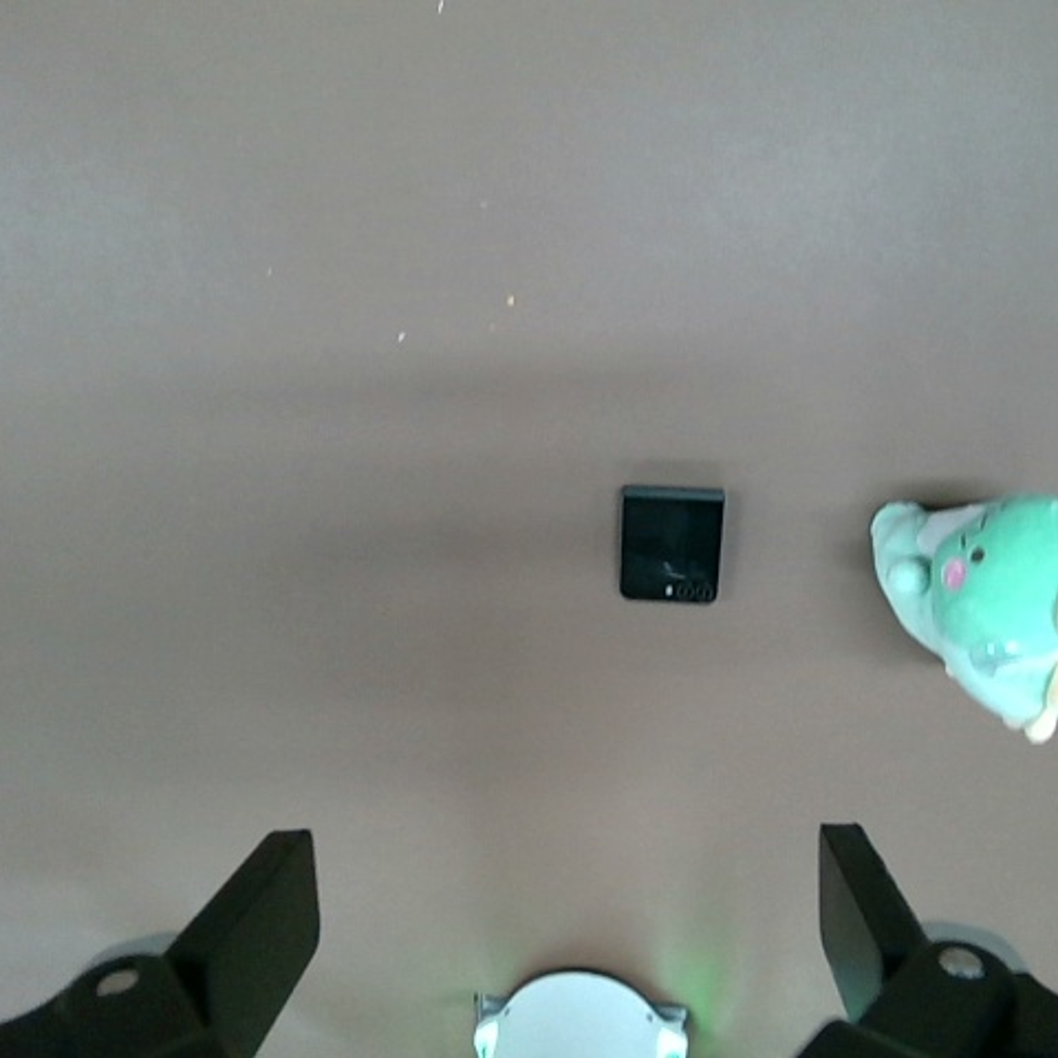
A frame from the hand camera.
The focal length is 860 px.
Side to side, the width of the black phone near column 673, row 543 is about 7.2 cm.
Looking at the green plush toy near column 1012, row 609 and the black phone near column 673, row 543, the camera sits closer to the green plush toy.
